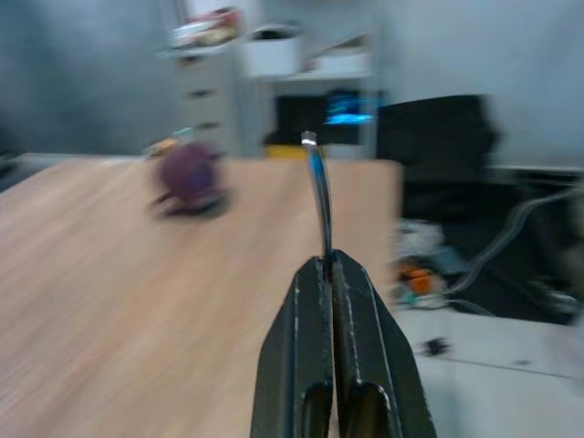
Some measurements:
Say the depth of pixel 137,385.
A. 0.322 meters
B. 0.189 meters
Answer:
A. 0.322 meters
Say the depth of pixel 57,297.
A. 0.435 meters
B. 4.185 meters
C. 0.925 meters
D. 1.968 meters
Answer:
A. 0.435 meters
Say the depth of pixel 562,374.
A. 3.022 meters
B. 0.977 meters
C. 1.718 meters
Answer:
B. 0.977 meters
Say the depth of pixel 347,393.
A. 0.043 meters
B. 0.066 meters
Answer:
B. 0.066 meters
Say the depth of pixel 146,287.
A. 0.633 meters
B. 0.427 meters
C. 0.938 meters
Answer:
B. 0.427 meters
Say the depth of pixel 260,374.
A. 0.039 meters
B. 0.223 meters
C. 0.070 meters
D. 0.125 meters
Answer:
C. 0.070 meters
